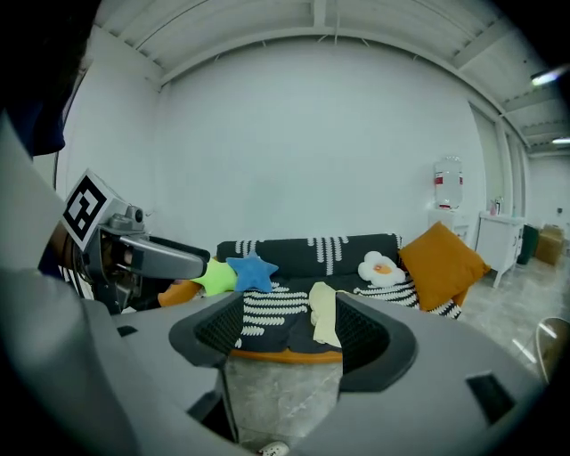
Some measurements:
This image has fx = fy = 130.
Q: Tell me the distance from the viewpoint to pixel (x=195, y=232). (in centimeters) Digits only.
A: 119.8
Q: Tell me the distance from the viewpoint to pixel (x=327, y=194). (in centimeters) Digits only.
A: 97.0
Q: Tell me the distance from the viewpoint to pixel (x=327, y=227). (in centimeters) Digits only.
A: 101.7
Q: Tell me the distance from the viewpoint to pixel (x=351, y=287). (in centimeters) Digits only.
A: 77.9
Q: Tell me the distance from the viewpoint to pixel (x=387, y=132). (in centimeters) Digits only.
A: 79.7
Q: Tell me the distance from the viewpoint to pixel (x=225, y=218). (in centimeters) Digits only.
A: 112.2
